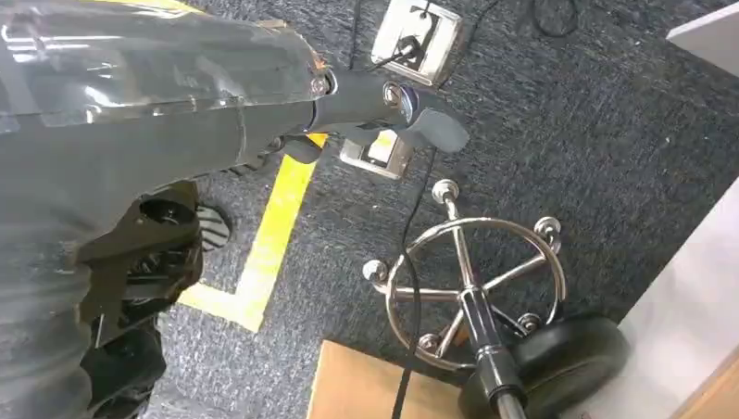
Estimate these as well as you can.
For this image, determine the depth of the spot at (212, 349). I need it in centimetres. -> 88.7 cm
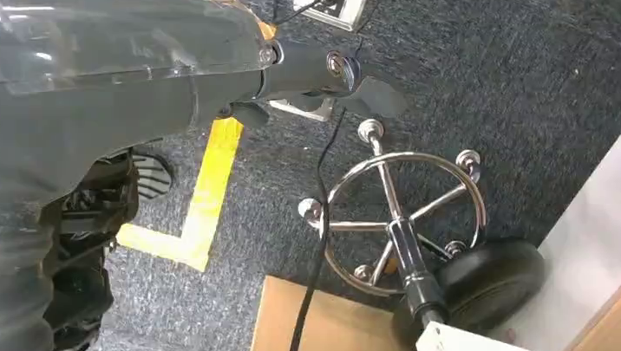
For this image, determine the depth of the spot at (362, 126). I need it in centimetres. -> 73.9 cm
